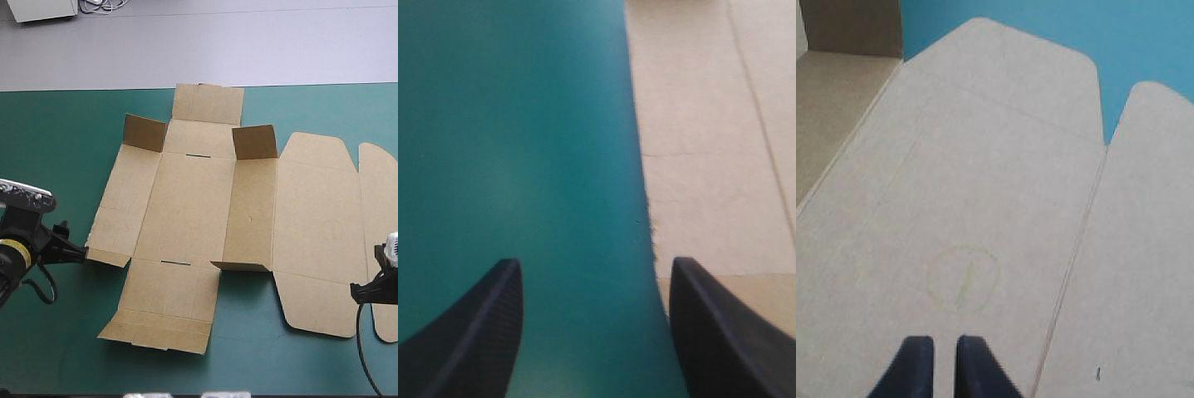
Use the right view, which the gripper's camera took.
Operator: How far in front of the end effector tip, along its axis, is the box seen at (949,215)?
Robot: Approximately 270 mm
